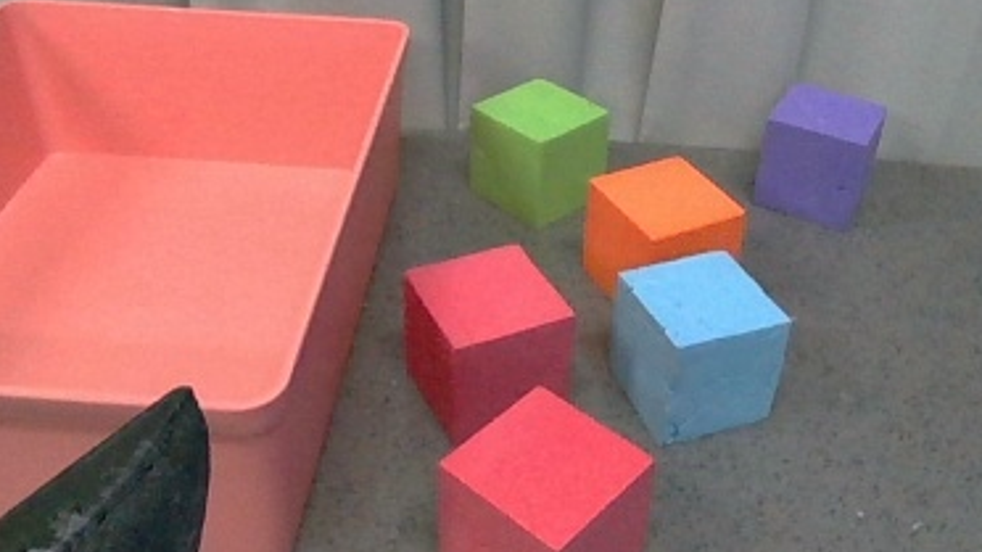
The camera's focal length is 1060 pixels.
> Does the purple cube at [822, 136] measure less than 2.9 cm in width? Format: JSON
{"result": false}
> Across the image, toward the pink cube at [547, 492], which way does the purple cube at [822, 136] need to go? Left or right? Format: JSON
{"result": "left"}
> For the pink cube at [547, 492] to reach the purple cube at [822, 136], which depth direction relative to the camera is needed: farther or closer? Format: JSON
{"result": "farther"}
